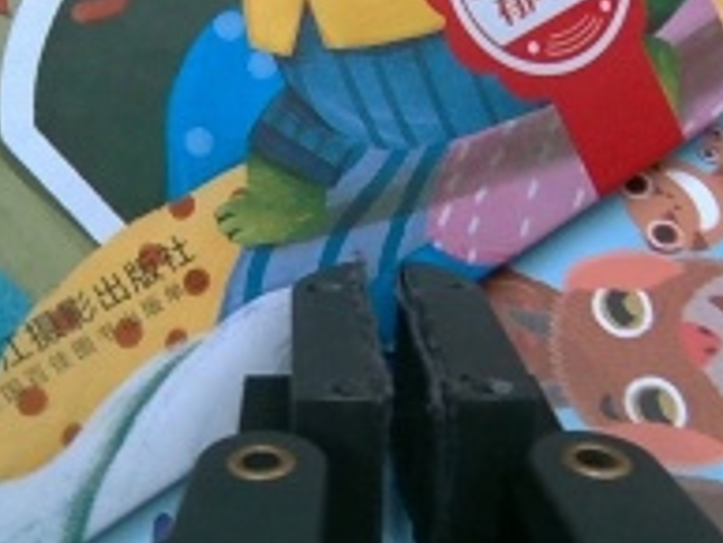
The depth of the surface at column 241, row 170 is 9.5 centimetres.
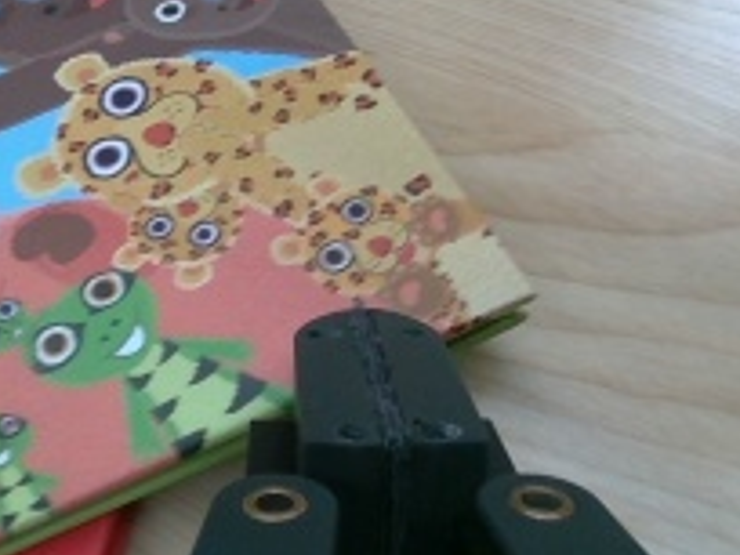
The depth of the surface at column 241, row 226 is 11.3 centimetres.
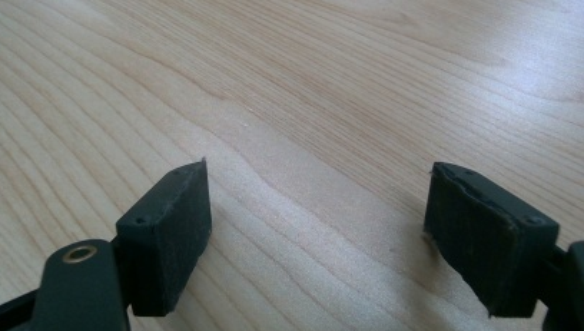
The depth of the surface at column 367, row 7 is 16.1 centimetres.
